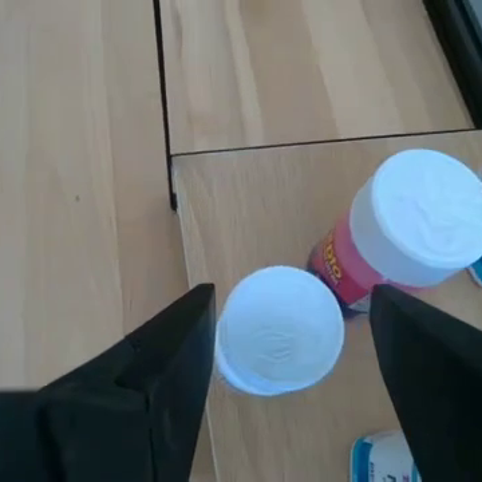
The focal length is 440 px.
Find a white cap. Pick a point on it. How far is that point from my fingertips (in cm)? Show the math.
Where the fingertips would meet: at (290, 314), depth ≈ 10.9 cm
White cap: at (421, 218), depth ≈ 11.9 cm
Forward = object depth - fingertip depth = 11.9 - 10.9 = 1.0 cm
Right of the fingertips ≈ 3.7 cm
Down from the fingertips ≈ -2.4 cm
Straight-line distance = √(forward² + right² + down²) = √(1.0² + 3.7² + (-2.4)²) = 4.5 cm
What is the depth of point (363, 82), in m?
0.298
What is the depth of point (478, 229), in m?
0.121
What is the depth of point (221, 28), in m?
0.299
